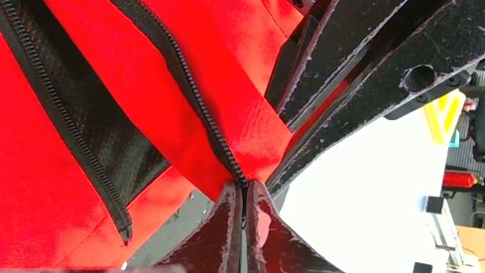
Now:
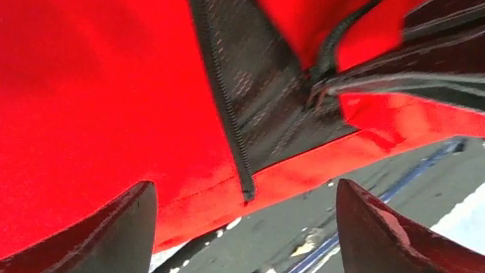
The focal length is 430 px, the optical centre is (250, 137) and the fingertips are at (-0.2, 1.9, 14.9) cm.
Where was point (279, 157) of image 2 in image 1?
[140, 186]
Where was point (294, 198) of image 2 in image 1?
[166, 222]
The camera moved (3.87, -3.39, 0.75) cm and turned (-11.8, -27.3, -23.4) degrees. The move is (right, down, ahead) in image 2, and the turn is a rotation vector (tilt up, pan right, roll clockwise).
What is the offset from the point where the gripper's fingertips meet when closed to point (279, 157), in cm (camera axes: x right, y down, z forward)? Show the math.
In image 1: (140, 186)
Lens distortion: small
Without the rotation = (140, 186) rotated by (11.8, 27.3, 23.4) degrees = (352, 92)
Shift in x = 352 - 279 = 73 px
Pixels from centre = 352 - 250 = 102 px
Depth = (focal length · move right - pixels from centre · move ahead) / shift = (430 · 3.87 - 102 · 0.75) / 73 = (1664.1 - 76.5) / 73 = 1587.6 / 73 = 21.7 cm
Right of the camera = (x - centre x) · depth / focal length = (279 - 250) · 21.7 / 430 = 1.5 cm
Down from the camera = (y - centre y) · depth / focal length = (157 - 137) · 21.7 / 430 = 1.0 cm
From the fingertips = (right, down, depth) - fingertips = (1.5, 1.0, 21.7) - (-0.2, 1.9, 14.9) = (1.7, -0.9, 6.8) cm
Would closing now pinch that exact spot? no
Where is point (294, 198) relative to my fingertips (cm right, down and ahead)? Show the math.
In image 1: (166, 222)
Lens distortion: small
Without the rotation = (166, 222) rotated by (11.8, 27.3, 23.4) degrees = (361, 136)
Shift in x = 361 - 294 = 67 px
Pixels from centre = 361 - 250 = 111 px
Depth = (focal length · move right - pixels from centre · move ahead) / shift = (430 · 3.87 - 111 · 0.75) / 67 = (1664.1 - 83.25) / 67 = 1580.85 / 67 = 23.6 cm
Right of the camera = (x - centre x) · depth / focal length = (294 - 250) · 23.6 / 430 = 2.4 cm
Down from the camera = (y - centre y) · depth / focal length = (198 - 137) · 23.6 / 430 = 3.3 cm
From the fingertips = (right, down, depth) - fingertips = (2.4, 3.3, 23.6) - (-0.2, 1.9, 14.9) = (2.6, 1.4, 8.7) cm
Would closing now pinch that exact spot? no
